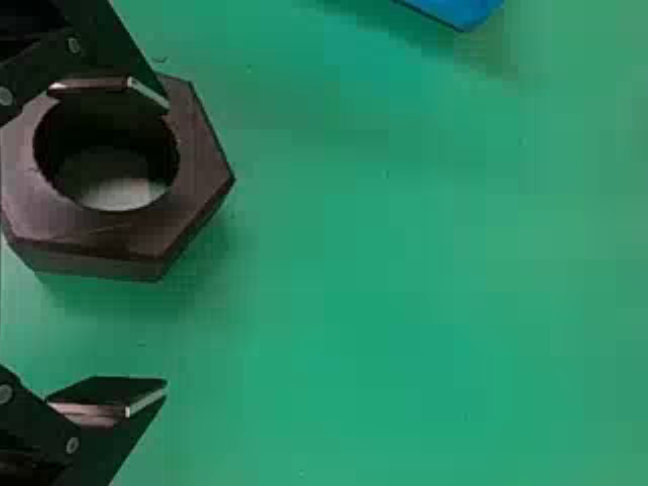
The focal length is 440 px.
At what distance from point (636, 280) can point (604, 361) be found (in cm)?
9.9

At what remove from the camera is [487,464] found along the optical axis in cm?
27.6

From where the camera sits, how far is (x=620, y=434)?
0.33 meters

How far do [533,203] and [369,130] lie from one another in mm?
160

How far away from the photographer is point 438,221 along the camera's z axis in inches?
12.21

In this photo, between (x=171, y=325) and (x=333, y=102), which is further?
(x=333, y=102)

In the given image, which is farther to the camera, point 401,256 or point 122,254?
point 401,256

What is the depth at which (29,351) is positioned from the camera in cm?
20.1

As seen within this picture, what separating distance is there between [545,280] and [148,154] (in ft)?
0.98

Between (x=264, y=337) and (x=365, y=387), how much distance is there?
0.07 m

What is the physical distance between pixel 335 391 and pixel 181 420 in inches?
3.21

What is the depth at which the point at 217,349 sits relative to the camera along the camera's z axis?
0.759ft

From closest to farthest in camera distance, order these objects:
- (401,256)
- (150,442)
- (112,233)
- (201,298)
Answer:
(112,233), (150,442), (201,298), (401,256)

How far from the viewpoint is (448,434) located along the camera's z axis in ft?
0.89

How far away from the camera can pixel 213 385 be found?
22.6 cm

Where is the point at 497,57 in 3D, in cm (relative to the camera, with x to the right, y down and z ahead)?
(15.8, -16.9, 38.4)

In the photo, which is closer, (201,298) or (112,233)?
(112,233)

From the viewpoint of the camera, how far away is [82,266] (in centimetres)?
19.3

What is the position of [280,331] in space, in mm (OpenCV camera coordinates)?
(-23, 49, 246)

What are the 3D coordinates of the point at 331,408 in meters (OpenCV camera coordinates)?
(0.004, 0.093, 0.246)

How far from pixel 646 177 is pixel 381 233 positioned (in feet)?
1.14

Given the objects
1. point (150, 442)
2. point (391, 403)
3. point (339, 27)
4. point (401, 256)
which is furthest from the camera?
point (339, 27)

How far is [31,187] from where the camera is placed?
0.17m
